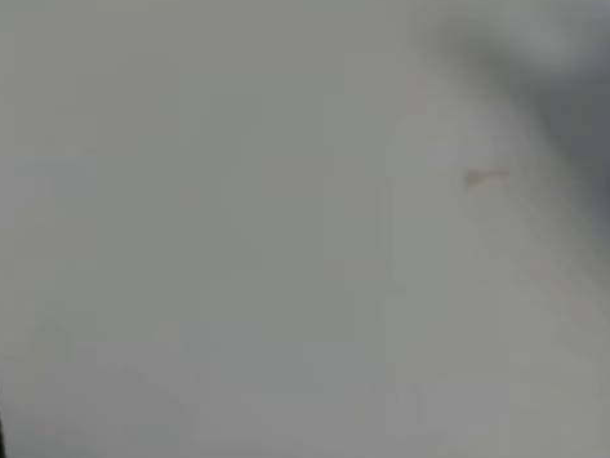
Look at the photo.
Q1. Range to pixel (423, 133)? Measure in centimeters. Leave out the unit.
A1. 44.9

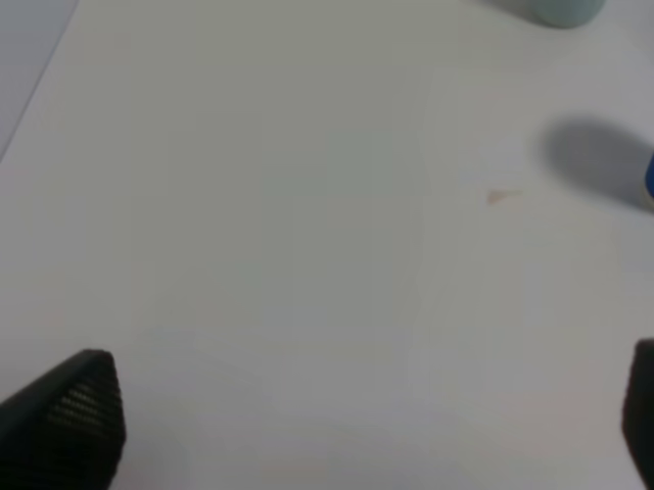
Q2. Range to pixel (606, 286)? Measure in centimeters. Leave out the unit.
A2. 37.9

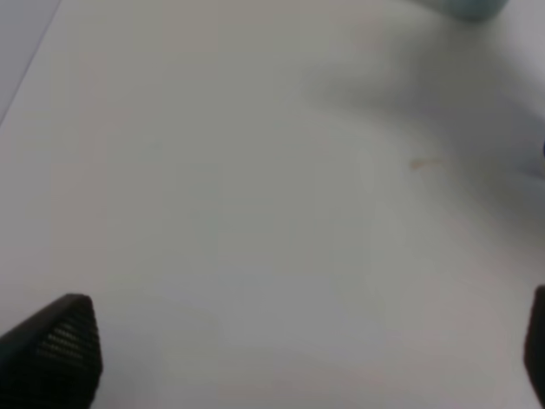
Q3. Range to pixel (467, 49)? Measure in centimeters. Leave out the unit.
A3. 51.0

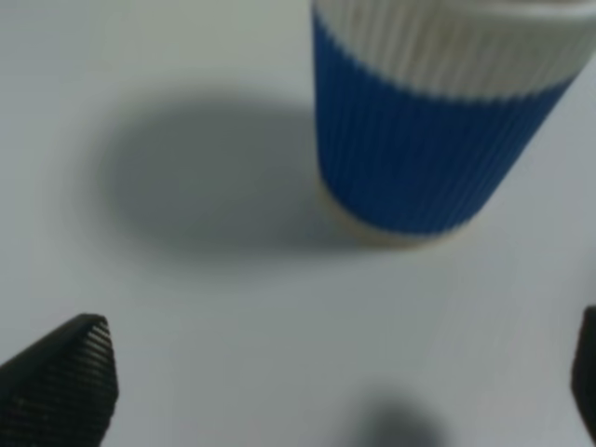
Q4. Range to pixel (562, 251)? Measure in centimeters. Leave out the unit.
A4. 20.5

